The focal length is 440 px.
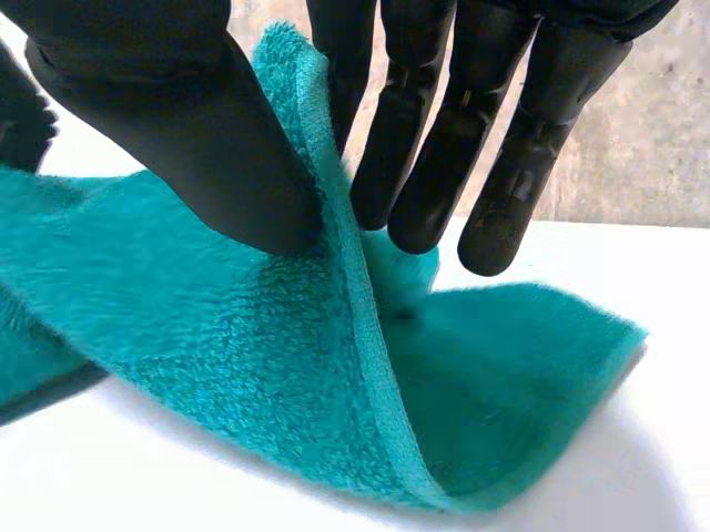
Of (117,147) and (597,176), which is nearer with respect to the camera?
(597,176)

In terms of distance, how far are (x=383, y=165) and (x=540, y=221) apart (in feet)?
1.402

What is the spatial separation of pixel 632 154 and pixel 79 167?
69.4 cm

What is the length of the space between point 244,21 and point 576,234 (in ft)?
1.964

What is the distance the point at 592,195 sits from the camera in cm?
46.9

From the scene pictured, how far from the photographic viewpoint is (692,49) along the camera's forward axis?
0.391 m

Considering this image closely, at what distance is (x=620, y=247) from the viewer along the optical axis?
388 mm

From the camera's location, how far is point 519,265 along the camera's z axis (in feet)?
1.218

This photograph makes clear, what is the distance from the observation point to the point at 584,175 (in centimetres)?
46.9

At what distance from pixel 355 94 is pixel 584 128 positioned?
15.93 inches

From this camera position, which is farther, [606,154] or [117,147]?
[117,147]

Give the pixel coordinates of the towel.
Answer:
[334,367]

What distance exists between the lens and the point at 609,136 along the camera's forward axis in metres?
0.446

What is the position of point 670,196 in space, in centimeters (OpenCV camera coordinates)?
(31.6, -6.5, 42.9)

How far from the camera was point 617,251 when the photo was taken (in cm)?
37.9

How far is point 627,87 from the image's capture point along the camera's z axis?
0.427 m

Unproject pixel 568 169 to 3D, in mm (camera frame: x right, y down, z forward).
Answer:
(239, -103, 477)
